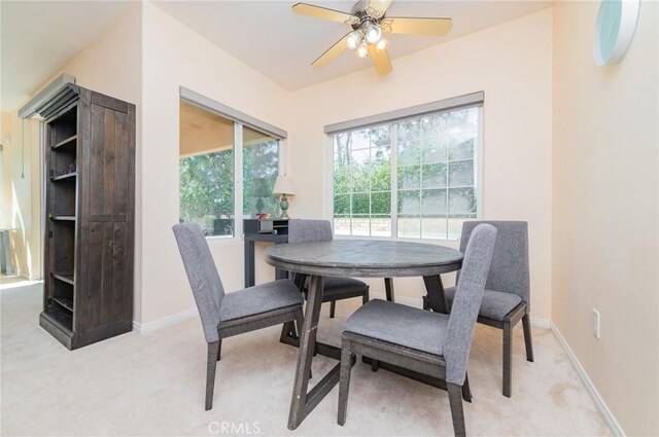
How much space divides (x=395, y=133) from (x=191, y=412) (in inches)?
114

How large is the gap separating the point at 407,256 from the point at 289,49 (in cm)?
252

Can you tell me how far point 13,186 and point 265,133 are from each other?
4.21 meters

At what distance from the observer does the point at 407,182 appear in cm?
287

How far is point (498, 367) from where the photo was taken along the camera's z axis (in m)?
1.62

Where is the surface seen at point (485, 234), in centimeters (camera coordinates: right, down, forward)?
(57, 6, 95)

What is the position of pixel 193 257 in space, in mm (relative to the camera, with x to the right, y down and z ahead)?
(-640, 183, 1230)

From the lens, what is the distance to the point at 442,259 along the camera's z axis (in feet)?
3.87

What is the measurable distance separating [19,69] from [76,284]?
3.16 meters

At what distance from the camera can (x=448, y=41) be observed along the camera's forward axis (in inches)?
101

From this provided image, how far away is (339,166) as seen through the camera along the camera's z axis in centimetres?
336

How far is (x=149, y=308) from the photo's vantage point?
212cm

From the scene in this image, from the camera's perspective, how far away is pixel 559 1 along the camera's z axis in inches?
78.8

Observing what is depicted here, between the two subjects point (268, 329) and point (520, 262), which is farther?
point (268, 329)

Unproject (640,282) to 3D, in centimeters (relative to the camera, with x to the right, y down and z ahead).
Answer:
(123, 25, 104)

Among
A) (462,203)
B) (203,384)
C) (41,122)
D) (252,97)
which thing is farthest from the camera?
(41,122)

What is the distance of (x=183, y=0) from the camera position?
208 cm

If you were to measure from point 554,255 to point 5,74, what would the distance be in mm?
6174

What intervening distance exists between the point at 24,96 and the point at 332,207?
470 centimetres

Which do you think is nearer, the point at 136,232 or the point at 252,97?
the point at 136,232

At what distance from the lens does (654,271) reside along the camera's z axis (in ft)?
3.17

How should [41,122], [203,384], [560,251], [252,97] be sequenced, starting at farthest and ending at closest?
[41,122] > [252,97] > [560,251] > [203,384]
